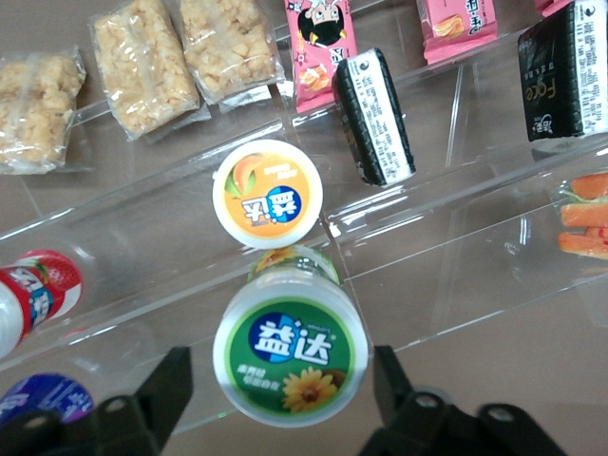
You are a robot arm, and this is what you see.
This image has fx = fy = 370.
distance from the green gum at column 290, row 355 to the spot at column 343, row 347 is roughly 1.9 cm
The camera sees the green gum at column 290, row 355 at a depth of 12.7 cm.
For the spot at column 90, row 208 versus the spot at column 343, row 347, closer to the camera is the spot at column 343, row 347.
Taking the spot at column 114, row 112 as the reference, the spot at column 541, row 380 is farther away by 8.6 cm.
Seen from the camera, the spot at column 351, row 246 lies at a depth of 35.8 cm.
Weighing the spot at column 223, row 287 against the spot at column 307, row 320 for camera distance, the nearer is the spot at column 307, row 320.
